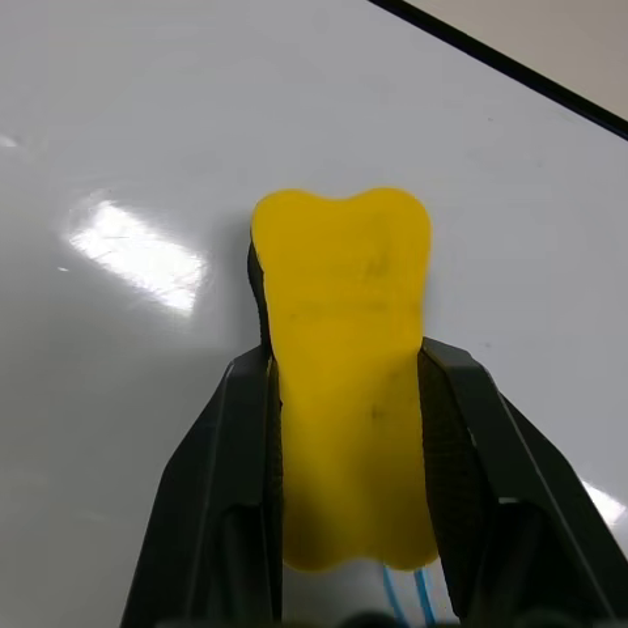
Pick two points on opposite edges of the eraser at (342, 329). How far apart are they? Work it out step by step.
Physical size ≈ 6.5 cm
Endpoints: (340, 199), (348, 560)
Size in the image = sqrt((348 - 340)^2 + (560 - 199)^2) = 361 px
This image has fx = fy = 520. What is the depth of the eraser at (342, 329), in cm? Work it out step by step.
Distance from the camera = focal length * physical size / size in the image = 520 * 6.5 / 361 = 9.4 cm
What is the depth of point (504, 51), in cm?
13.6
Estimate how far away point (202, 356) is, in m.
0.11
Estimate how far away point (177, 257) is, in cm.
11.5
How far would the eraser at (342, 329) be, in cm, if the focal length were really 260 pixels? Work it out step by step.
Distance from the camera = focal length * physical size / size in the image = 260 * 6.5 / 361 = 4.7 cm
